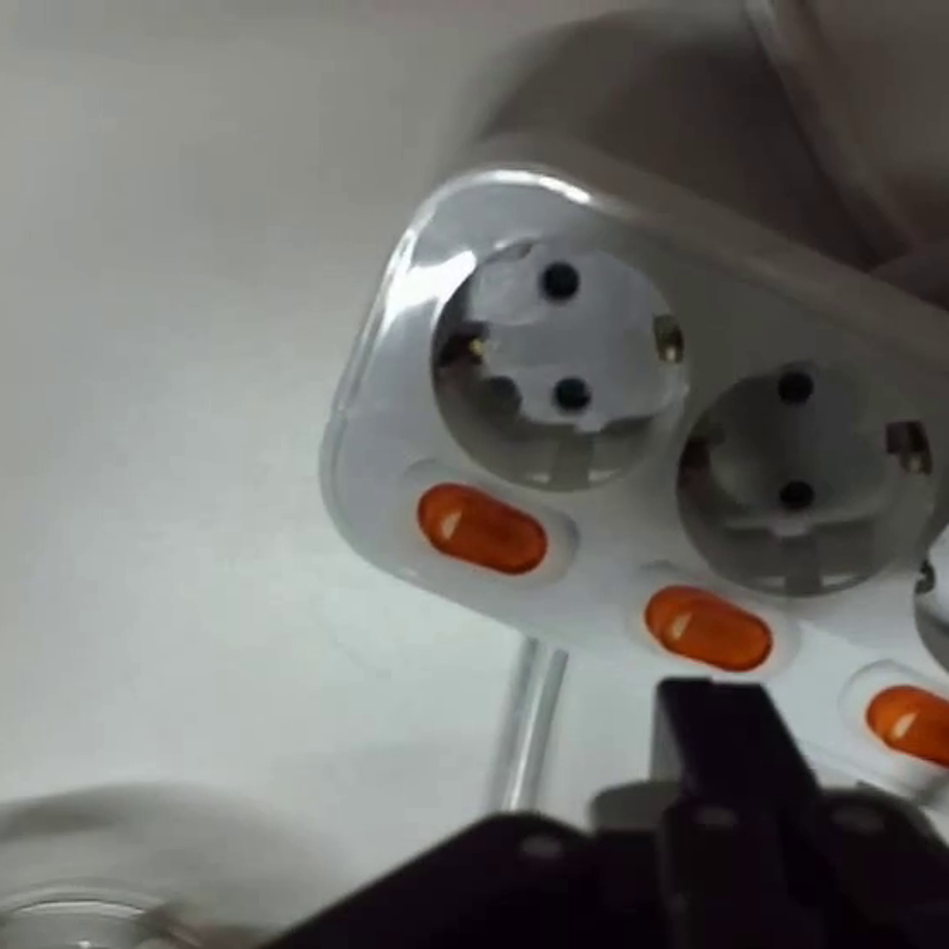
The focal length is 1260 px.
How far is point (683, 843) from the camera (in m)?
0.123
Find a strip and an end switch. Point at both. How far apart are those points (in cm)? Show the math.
Strip: at (862, 634), depth ≈ 20.7 cm
End switch: at (481, 527), depth ≈ 20.8 cm
Gap across the image ≈ 6.5 cm
Depth gap = 20.8 − 20.7 = 0.1 cm
Straight-line distance = √(gap across the image² + depth gap²) = √(6.5² + 0.1²) = 6.5 cm
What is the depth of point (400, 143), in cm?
23.3
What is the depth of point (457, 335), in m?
0.196
